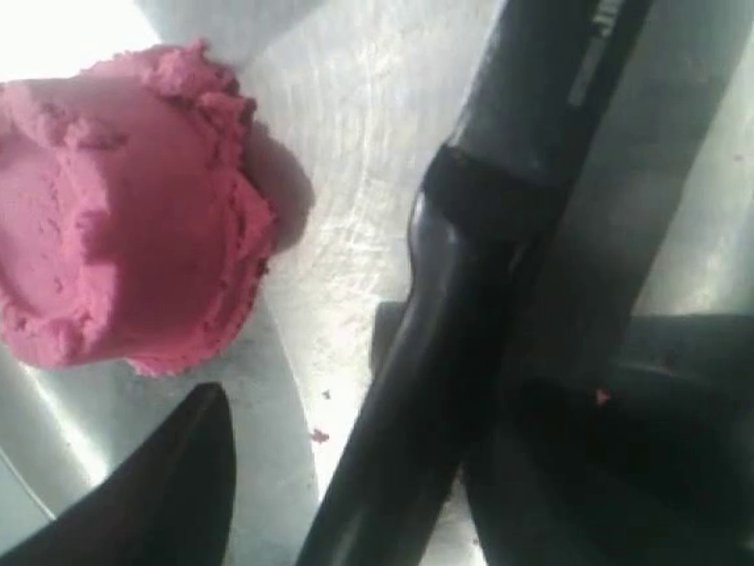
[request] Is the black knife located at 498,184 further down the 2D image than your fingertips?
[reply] No.
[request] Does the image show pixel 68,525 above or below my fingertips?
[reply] Below.
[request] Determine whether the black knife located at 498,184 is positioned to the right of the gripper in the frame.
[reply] Yes.
